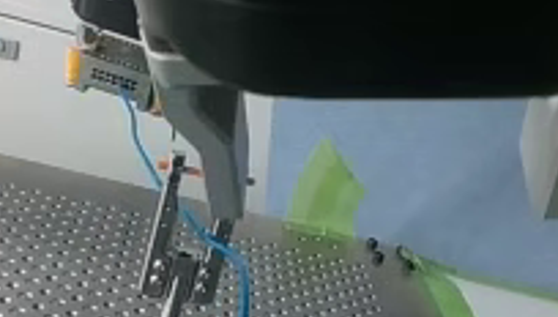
(1) Answer this for the image: point <83, 118> closer to the camera than point <127, 301>?
Solution: no
(2) Which object has the greater depth, point <53, 252> or point <69, 192>?
Solution: point <69, 192>
(3) Estimate the camera's range to point <474, 135>.
Solution: 109.7 cm
(4) So how far away from us is point <45, 97> in this picture?
Solution: 118.0 cm
(5) Range to point <45, 28>?
Solution: 116.0 cm
(6) Give an estimate of the distance between point <127, 301> and point <45, 97>.
Solution: 68.4 cm
